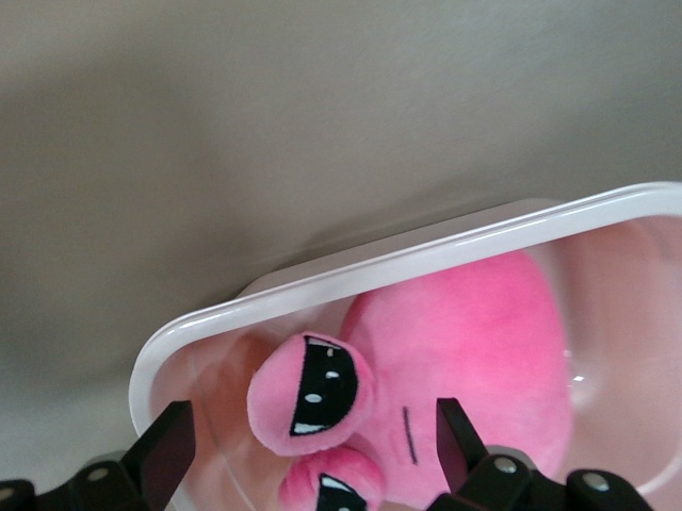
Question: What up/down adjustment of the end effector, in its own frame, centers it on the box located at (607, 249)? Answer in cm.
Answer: up 5.0

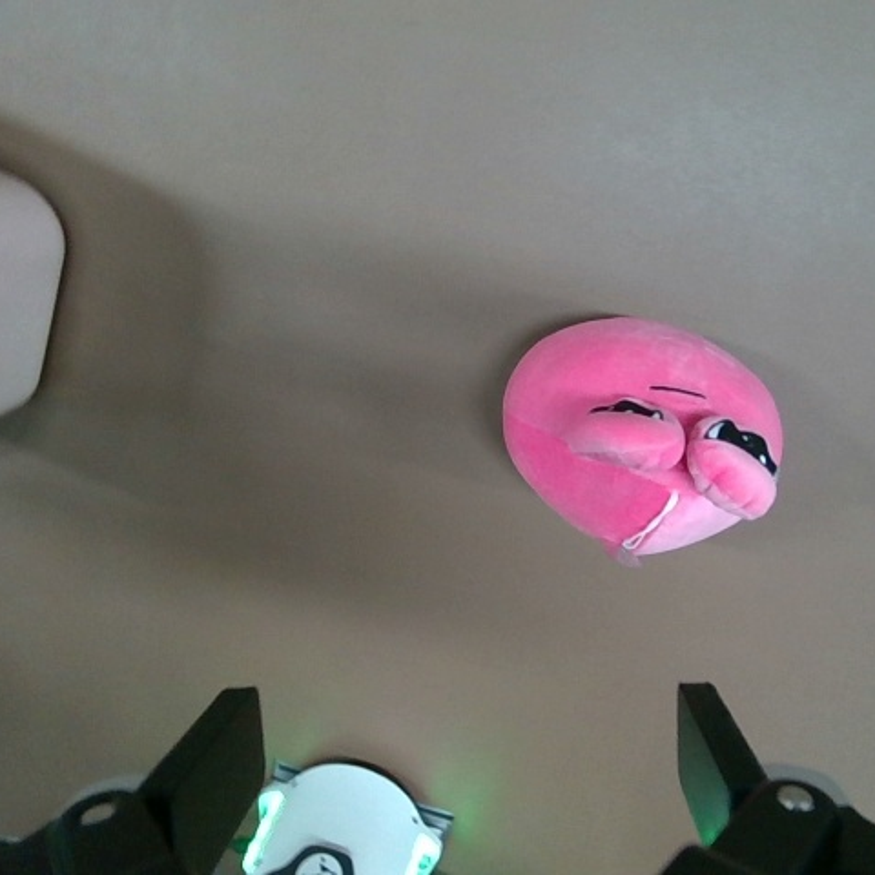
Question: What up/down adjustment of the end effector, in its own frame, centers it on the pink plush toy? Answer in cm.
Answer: up 4.2

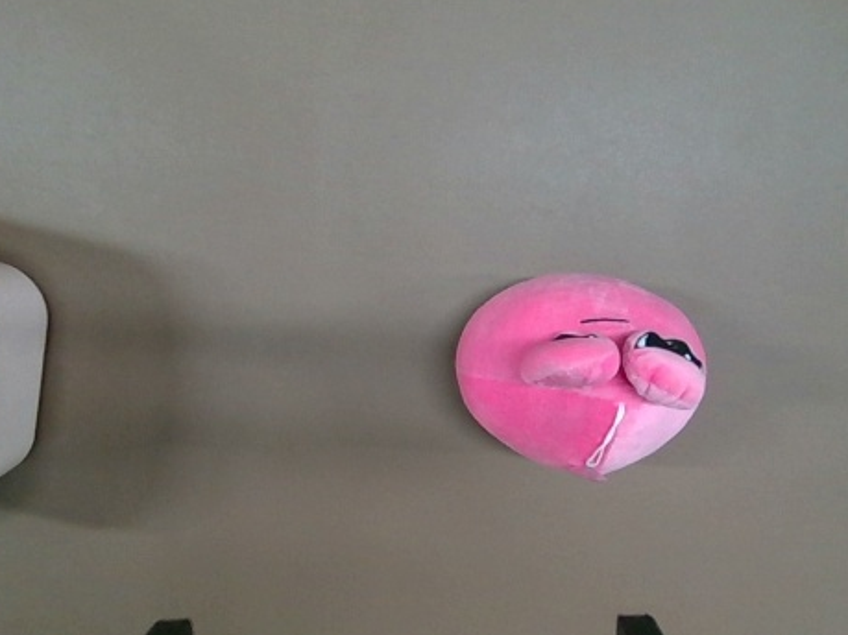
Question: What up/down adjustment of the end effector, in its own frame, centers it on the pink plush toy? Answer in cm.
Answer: up 3.0

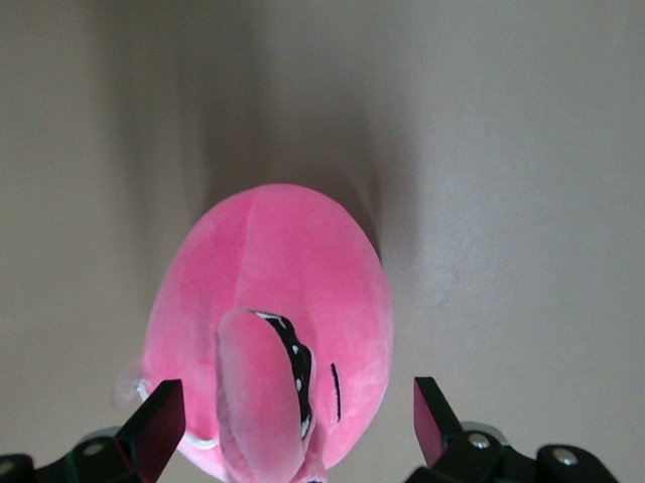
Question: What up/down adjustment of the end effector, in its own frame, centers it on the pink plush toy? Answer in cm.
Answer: up 2.9

